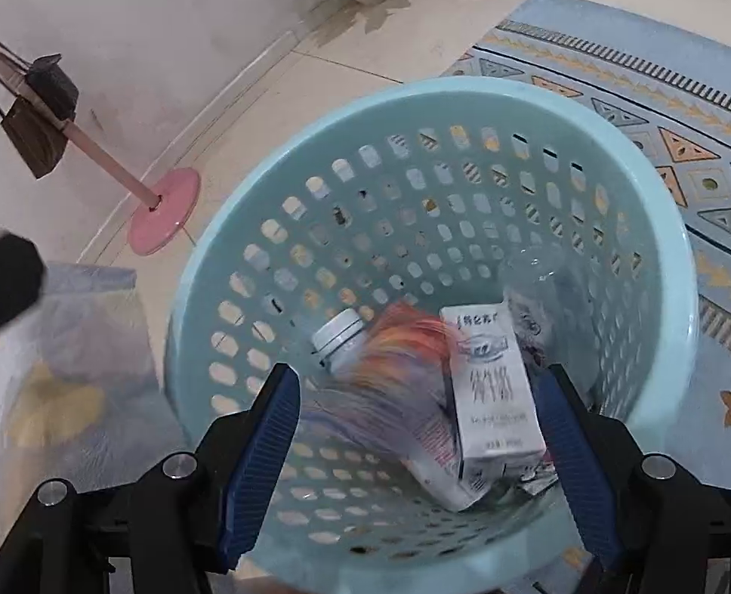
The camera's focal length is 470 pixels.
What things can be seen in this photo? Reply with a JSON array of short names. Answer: ["light blue perforated basket", "white carton", "white cap", "blurred colourful packaging", "clear plastic item", "pink pole with round base", "patterned rug", "tiled floor", "wall", "gripper jaws"]
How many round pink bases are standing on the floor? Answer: Just one
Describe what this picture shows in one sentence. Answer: A gripper is held over a light blue plastic basket with holes in its sides, which contains a white carton, a white cap and assorted packaging, with a patterned rug and a pink stand nearby on the floor.
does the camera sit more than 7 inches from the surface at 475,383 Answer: Yep
